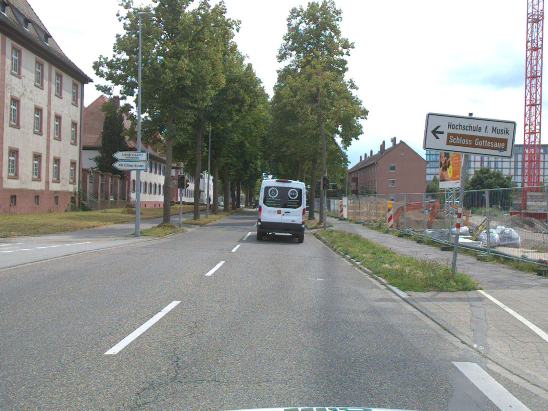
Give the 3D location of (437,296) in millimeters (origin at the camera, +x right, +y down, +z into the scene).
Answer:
(2898, 1532, 9711)

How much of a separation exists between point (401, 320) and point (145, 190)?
73.0 m

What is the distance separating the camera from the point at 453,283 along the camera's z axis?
34.0ft

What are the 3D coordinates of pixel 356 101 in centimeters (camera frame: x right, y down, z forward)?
(638, -768, 4244)

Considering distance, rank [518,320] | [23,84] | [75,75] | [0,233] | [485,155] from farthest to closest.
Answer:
[75,75] > [23,84] > [0,233] > [485,155] > [518,320]

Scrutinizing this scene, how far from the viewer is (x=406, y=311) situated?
841 centimetres

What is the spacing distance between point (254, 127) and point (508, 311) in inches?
2179

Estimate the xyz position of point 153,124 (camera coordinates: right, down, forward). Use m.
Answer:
(-7.98, -5.14, 37.20)

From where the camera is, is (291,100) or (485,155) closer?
(485,155)

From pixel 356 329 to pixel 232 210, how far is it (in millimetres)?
63142

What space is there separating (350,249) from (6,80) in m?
29.0

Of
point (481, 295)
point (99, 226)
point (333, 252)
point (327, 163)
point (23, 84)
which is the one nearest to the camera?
point (481, 295)

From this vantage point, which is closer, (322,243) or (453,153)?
(453,153)

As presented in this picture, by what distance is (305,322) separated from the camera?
7.39 m

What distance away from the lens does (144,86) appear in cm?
2607

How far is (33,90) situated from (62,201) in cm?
983

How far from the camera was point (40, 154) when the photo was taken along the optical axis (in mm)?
42587

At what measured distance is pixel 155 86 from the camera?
26.5 meters

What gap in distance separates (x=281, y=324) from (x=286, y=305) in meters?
1.33

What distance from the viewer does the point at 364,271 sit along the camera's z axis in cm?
1389

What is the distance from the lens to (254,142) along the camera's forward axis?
63474mm

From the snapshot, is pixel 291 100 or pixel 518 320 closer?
pixel 518 320

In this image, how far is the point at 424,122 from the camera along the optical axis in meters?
10.9
